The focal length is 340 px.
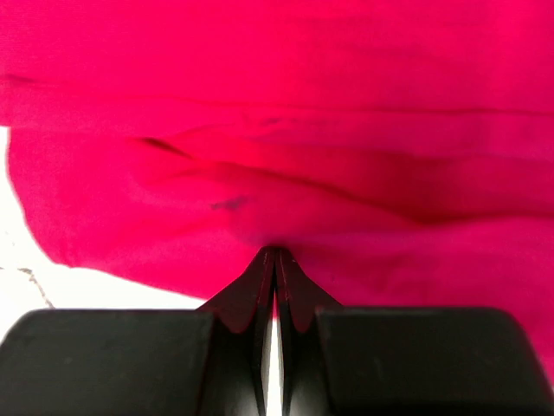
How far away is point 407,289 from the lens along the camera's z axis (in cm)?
14.0

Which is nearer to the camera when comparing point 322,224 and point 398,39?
point 398,39

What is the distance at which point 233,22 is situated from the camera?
11.7cm

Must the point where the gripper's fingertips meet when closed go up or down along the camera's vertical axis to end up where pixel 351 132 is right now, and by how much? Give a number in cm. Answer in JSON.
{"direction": "up", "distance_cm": 4.7}

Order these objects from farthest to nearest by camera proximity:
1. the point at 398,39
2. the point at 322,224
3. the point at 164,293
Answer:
the point at 164,293 > the point at 322,224 > the point at 398,39

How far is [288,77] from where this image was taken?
0.393ft

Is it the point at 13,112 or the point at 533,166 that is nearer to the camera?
the point at 533,166

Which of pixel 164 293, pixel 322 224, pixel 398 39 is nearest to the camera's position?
pixel 398 39

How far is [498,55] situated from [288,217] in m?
0.088

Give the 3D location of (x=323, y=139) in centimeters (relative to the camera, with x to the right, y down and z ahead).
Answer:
(1.8, -2.4, 12.5)

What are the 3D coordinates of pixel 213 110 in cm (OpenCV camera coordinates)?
(-2.3, -3.7, 13.1)

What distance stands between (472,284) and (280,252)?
76mm

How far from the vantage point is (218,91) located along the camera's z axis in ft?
0.422

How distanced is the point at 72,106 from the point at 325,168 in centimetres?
11.2

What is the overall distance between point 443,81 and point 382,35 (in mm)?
25

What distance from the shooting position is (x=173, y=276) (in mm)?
173

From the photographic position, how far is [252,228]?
0.145 meters

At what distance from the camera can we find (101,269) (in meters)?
0.187

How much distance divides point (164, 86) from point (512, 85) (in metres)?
0.122

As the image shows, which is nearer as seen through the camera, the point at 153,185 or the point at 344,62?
the point at 344,62

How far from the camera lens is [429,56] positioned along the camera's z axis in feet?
0.350

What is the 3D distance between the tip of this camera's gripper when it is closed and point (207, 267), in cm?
3.8

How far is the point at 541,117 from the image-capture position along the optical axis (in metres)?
0.104

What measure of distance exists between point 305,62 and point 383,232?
6.9 centimetres

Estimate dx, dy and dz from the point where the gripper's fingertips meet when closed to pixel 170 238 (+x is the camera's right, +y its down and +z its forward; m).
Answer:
(-0.050, -0.005, 0.016)

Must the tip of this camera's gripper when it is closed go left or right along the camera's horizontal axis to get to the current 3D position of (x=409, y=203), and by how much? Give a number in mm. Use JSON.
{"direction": "right", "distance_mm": 50}

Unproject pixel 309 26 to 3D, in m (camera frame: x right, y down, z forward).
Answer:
(0.012, -0.059, 0.111)
